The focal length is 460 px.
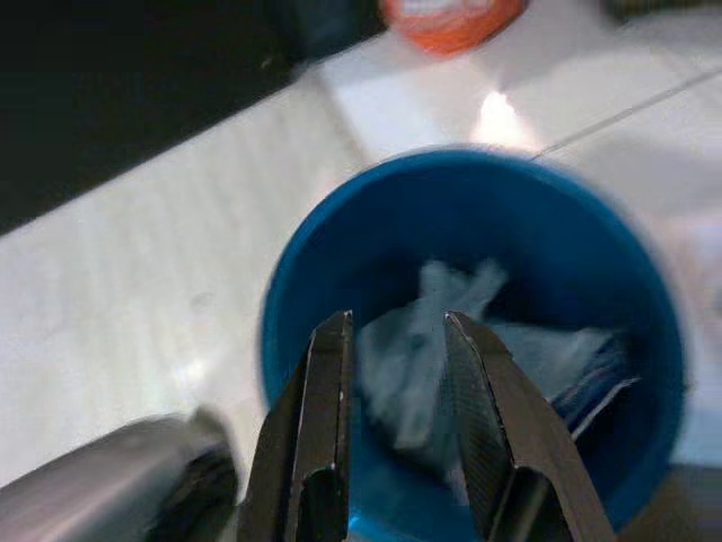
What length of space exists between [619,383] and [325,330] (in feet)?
0.967

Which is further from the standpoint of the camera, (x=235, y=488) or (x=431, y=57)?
(x=431, y=57)

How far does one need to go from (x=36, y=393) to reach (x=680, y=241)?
36.10 inches

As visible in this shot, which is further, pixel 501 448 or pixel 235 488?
pixel 235 488

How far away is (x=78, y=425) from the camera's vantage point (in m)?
0.636

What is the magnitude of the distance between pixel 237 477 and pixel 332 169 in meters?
0.501

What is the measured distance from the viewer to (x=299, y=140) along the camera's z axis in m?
0.762

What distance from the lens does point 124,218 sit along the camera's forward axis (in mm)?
761

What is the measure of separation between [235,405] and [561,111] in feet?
2.116

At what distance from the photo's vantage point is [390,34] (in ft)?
2.690

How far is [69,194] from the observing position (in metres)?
0.786

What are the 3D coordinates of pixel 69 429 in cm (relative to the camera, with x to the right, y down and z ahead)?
(-40.7, 22.6, 63.6)

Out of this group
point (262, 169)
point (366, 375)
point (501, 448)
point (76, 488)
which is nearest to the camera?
point (501, 448)

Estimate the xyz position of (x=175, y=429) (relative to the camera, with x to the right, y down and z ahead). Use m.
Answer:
(-0.130, 0.113, 0.319)

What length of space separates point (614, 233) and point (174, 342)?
1.890 ft

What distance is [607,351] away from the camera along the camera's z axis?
346mm

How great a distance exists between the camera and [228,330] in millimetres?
652

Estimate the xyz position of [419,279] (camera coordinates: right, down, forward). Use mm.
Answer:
(66, 15, 536)

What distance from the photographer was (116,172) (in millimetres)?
790

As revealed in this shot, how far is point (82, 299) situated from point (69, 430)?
0.195 metres

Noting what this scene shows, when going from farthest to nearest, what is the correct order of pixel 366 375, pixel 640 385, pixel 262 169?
1. pixel 262 169
2. pixel 366 375
3. pixel 640 385

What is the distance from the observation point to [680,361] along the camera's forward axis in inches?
10.82

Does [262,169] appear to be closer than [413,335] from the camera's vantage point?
No
